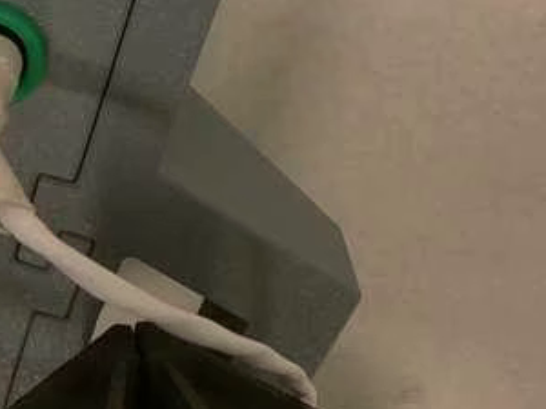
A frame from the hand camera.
[INFO] sensor-to-point <426, 153> distance: 177 mm
[INFO] more remote of point <135, 17> and point <135, 346>: Point <135, 346>
[INFO] camera proximity point <102, 239> vs point <332, 84>: Point <102, 239>
[INFO] point <317, 291> distance to camera: 120 mm
[INFO] point <44, 329> distance from viewpoint: 120 mm
[INFO] Distance (point <102, 239>, point <332, 84>): 71 mm
